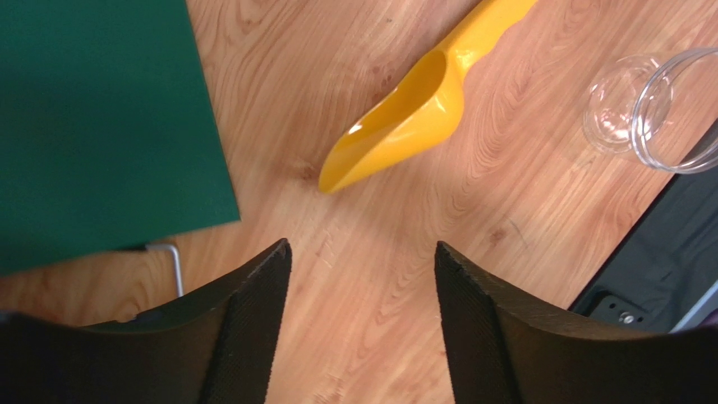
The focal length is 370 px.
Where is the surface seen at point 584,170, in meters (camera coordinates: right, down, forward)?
(0.191, -0.030, 0.313)

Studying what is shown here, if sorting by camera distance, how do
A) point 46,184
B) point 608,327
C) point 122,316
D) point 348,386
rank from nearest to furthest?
1. point 608,327
2. point 46,184
3. point 122,316
4. point 348,386

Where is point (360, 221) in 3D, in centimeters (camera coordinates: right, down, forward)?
(-0.3, 1.4, 30.4)

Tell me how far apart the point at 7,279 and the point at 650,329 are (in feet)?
1.945

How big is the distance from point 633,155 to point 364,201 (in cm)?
23.6

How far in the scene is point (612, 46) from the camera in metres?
0.279

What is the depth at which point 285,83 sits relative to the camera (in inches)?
10.30

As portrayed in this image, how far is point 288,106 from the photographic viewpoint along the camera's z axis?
0.875 feet

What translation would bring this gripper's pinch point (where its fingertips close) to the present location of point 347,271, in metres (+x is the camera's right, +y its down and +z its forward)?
(-0.014, 0.039, 0.170)

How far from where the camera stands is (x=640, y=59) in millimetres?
285

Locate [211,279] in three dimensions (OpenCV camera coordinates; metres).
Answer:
(-0.128, 0.063, 0.306)

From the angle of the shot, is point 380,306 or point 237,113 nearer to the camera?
point 237,113

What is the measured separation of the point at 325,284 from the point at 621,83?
11.63 inches

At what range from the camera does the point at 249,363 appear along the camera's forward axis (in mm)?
98

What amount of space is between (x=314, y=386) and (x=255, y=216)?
0.186 m

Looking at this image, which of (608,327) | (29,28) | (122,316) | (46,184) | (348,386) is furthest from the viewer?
(348,386)

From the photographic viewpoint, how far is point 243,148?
0.896 feet

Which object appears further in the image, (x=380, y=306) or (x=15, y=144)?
(x=380, y=306)

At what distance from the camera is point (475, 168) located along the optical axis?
0.300 meters

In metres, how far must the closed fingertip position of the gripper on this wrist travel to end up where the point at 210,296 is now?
0.070

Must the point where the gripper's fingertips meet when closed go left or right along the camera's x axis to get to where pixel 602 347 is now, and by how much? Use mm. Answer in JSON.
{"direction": "right", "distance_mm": 31}

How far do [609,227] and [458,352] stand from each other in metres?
0.298

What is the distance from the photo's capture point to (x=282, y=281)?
0.139 m

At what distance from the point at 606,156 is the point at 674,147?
63mm

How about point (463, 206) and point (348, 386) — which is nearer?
point (463, 206)

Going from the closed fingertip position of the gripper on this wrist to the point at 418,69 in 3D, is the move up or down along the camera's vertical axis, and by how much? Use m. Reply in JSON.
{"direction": "up", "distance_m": 0.111}

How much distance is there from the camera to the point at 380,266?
32.1cm
